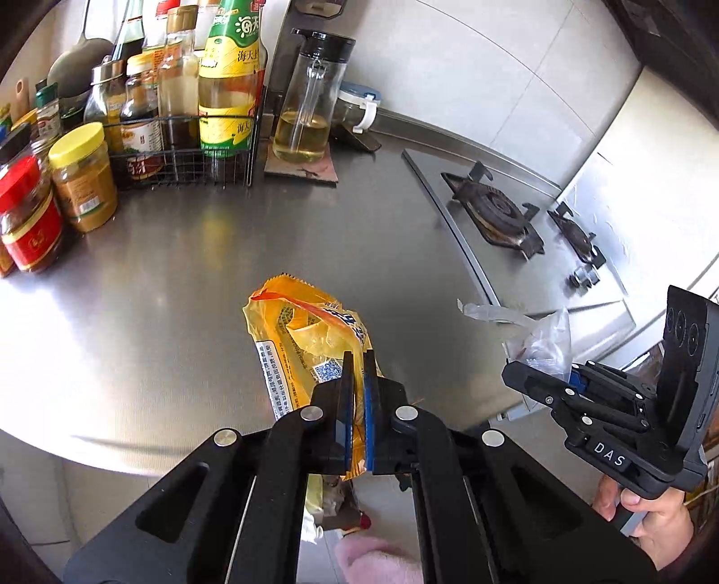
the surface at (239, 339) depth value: 0.200m.
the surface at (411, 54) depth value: 0.410m.
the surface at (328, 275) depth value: 0.267m.
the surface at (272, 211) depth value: 0.294m.
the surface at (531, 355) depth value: 0.158m.
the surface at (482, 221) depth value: 0.428m.
